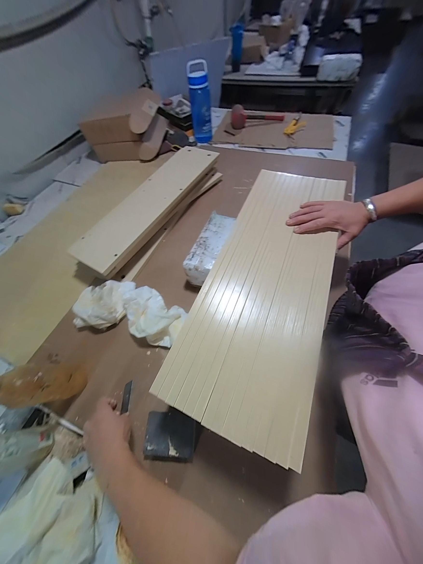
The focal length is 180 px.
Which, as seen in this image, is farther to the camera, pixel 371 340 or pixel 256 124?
pixel 256 124

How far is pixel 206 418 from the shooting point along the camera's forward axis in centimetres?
26.3

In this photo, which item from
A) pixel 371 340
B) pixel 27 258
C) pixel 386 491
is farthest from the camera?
pixel 27 258

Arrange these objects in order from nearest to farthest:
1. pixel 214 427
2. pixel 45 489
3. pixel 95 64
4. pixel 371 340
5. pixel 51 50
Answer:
pixel 371 340 < pixel 214 427 < pixel 45 489 < pixel 51 50 < pixel 95 64

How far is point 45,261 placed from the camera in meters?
0.684

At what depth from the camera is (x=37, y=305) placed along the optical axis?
62.8 cm

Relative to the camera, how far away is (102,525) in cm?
33.9

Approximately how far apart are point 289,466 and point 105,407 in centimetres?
34.3

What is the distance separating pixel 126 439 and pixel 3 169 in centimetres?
117.7

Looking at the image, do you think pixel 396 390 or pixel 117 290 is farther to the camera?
pixel 117 290

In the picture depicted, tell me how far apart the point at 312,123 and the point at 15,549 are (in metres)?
1.822

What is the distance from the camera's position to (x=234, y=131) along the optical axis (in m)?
1.115

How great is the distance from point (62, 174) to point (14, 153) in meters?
0.183

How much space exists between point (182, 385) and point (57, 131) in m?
1.259

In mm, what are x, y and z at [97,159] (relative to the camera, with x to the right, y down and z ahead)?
(-670, -719, 1053)

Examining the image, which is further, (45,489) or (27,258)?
(27,258)

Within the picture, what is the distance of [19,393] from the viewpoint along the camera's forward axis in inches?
12.02

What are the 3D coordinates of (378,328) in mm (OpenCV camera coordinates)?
(203, 57, 219)

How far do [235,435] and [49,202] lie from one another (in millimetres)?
1162

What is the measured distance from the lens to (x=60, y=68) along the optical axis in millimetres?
850

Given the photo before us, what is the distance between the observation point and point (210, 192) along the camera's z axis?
30.33 inches

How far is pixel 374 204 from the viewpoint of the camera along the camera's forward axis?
1.280ft

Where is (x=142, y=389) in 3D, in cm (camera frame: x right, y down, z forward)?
(-16.4, 25.6, 42.7)
